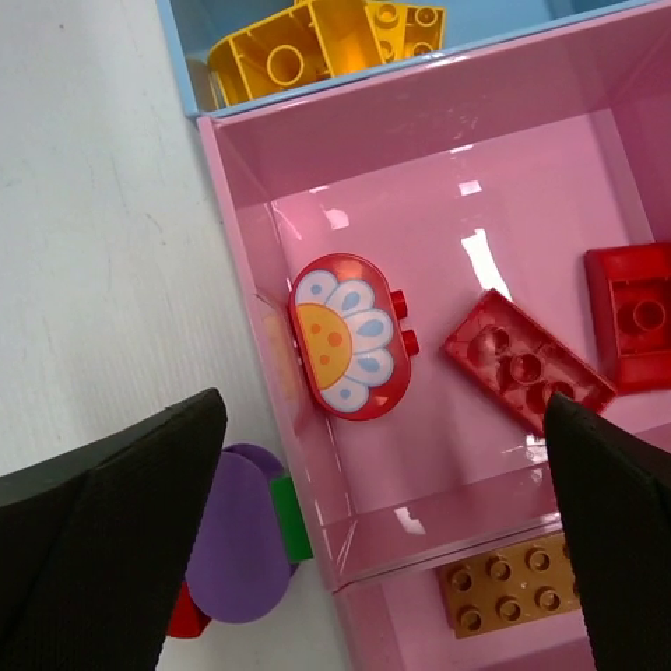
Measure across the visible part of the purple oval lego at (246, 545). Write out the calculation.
True span ≈ 5.4 cm
Edge pixels: (224, 621), (266, 479)
Span in the image = √((266 − 224)² + (621 − 479)²) = 148 px
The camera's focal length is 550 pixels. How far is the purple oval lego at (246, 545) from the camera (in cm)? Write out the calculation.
Distance = focal length × true span ÷ span in the image = 550 × 5.4 ÷ 148 = 20.1 cm
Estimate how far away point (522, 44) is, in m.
0.176
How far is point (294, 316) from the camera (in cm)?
20.5
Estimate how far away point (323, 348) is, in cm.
20.4
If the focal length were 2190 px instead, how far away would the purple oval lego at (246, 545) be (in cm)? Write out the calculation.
Distance = focal length × true span ÷ span in the image = 2190 × 5.4 ÷ 148 = 79.9 cm
